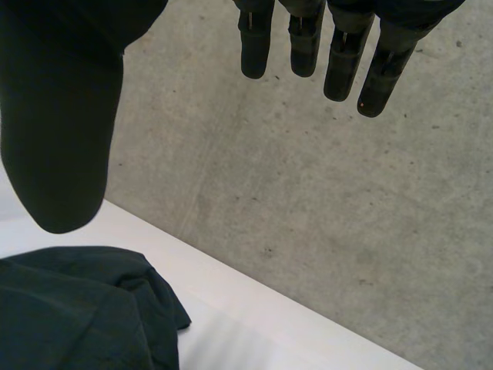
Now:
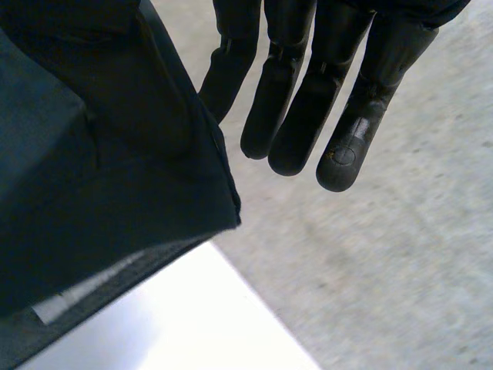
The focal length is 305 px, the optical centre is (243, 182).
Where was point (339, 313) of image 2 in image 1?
[384, 298]
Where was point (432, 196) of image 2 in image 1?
[413, 180]
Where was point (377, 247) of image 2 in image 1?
[390, 235]
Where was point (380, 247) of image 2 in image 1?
[392, 234]
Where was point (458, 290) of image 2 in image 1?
[466, 243]
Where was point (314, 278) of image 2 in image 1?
[353, 278]
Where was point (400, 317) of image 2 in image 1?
[432, 282]
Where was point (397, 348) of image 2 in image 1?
[442, 308]
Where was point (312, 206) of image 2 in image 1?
[327, 223]
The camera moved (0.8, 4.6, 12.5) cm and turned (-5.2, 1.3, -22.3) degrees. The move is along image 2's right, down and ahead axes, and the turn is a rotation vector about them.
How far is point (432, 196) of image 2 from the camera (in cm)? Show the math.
Match in image 1: (413, 180)
Lens distortion: small
Without the rotation = (413, 180) rotated by (5.2, -1.3, 22.3) degrees = (397, 216)
Disparity in x = 397 - 432 = -35 px
Pixels from centre = 397 - 243 = 154 px
Depth = (focal length * move right - pixels from centre * move ahead) / disparity = (305 * 0.8 - 154 * 12.5) / (-35) = (244 - 1925) / (-35) = -1681 / (-35) = 48.0 cm
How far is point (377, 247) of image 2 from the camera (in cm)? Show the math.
Match in image 1: (390, 235)
Lens distortion: small
Without the rotation = (390, 235) rotated by (5.2, -1.3, 22.3) degrees = (354, 256)
Disparity in x = 354 - 377 = -23 px
Pixels from centre = 354 - 243 = 111 px
Depth = (focal length * move right - pixels from centre * move ahead) / disparity = (305 * 0.8 - 111 * 12.5) / (-23) = (244 - 1387.5) / (-23) = -1143.5 / (-23) = 49.7 cm
